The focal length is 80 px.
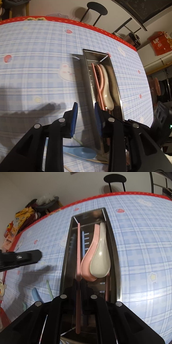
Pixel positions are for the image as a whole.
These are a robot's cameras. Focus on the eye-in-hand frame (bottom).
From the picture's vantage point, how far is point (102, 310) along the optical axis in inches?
2.33

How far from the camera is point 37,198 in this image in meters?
0.794

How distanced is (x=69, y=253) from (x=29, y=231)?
1.469ft

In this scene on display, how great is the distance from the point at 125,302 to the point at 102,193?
1173mm

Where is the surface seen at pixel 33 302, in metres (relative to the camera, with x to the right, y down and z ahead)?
(-0.149, 0.132, 0.174)

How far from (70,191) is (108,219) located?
1.035 metres

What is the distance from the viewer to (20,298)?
0.655 ft

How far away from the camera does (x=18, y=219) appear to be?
0.633 metres

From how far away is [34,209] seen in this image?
26.99 inches

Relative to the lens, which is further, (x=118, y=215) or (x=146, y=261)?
(x=118, y=215)

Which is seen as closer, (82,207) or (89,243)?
(89,243)

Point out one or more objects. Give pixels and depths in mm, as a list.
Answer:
- long tray (113, 246): 125 mm
- chopstick (78, 254): 153 mm
- bench (144, 254): 136 mm

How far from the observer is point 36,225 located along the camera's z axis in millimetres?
404

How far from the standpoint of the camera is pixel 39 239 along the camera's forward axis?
11.77 inches

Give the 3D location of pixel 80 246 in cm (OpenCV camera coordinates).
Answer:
(-1.1, -2.5, 17.2)

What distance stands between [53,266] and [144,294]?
0.715 feet

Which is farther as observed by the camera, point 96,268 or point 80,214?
point 80,214

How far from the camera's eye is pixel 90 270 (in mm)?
136
